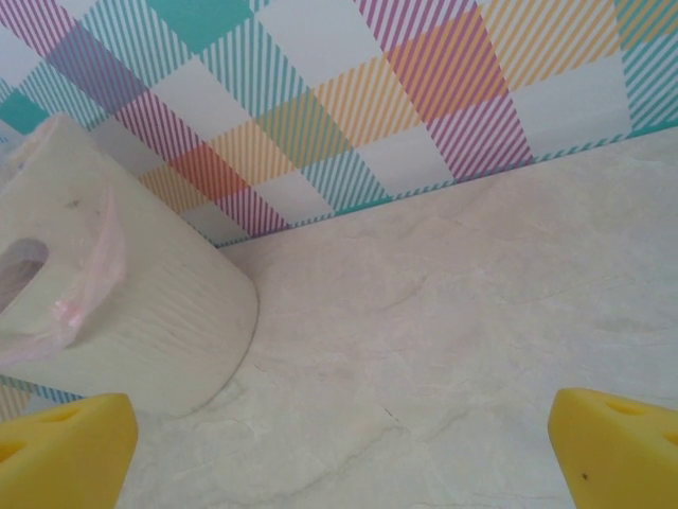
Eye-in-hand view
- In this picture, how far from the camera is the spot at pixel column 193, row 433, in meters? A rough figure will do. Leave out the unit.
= 0.49
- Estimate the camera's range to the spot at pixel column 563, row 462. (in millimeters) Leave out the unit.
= 89
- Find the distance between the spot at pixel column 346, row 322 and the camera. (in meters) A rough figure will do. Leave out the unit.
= 0.45
